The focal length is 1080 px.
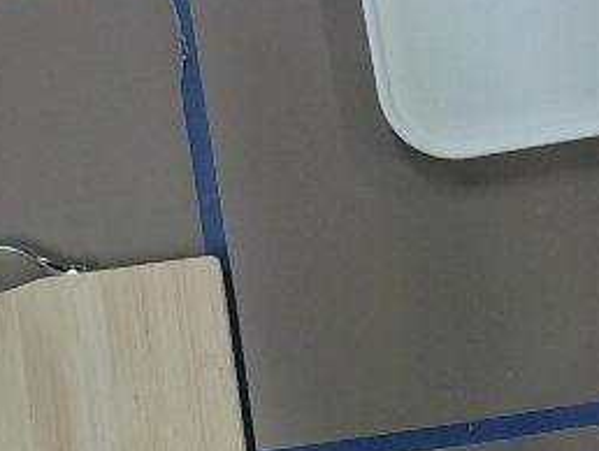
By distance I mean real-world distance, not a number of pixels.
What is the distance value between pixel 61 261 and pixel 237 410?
0.105m

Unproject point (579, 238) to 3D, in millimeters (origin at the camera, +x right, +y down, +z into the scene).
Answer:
(125, 6, 489)

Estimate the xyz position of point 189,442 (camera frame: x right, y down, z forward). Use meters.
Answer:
(-0.049, 0.096, 0.467)

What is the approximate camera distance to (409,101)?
0.492 meters

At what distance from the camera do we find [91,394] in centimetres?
46.9

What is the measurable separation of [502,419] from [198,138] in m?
0.187

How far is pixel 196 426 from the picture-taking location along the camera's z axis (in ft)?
1.536

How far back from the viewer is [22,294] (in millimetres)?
475

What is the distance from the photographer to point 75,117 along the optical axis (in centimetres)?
49.5

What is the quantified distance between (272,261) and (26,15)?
161 mm

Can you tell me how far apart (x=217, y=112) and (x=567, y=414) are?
208 millimetres

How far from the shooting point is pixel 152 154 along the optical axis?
19.40 inches

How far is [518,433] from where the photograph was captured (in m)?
0.479

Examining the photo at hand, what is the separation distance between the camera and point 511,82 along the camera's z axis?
0.494 m

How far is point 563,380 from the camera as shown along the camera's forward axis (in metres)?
0.482

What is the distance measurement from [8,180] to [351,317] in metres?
0.169

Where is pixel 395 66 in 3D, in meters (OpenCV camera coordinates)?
(0.043, -0.071, 0.495)

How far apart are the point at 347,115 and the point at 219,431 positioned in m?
0.153
